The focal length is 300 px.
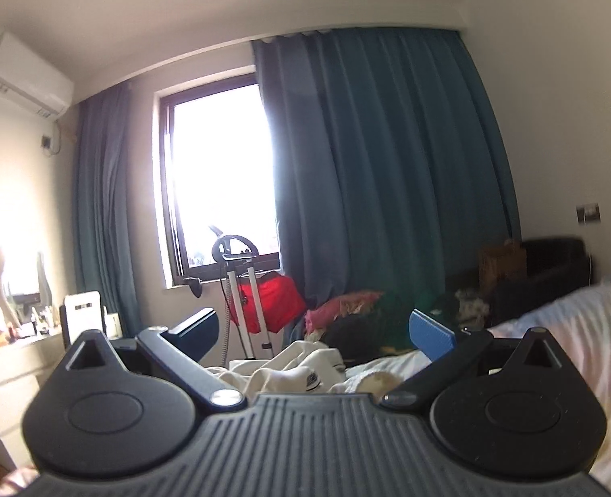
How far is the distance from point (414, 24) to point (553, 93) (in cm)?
114.4

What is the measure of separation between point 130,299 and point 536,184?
2.725 meters

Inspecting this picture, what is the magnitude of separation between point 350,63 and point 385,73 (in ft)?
0.817

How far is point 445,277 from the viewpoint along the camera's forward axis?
1.688m

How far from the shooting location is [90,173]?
5.729ft

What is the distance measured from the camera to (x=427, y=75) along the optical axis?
1.717m

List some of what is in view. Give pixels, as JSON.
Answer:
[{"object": "dark seat", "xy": [543, 269]}]

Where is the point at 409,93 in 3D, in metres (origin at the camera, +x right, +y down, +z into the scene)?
(0.694, -1.041, 1.749)

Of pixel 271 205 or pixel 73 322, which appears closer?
pixel 73 322

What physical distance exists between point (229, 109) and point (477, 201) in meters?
1.829

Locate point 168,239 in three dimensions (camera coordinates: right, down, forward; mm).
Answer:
(-957, -62, 1945)

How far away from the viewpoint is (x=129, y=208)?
1.864 metres

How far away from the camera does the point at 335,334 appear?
1.214m

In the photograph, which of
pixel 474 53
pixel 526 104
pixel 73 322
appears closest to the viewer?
pixel 73 322

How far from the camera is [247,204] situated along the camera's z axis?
1941mm

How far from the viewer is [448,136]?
1.709 m

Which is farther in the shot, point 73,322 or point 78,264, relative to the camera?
point 78,264

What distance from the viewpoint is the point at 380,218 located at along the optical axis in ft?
5.640
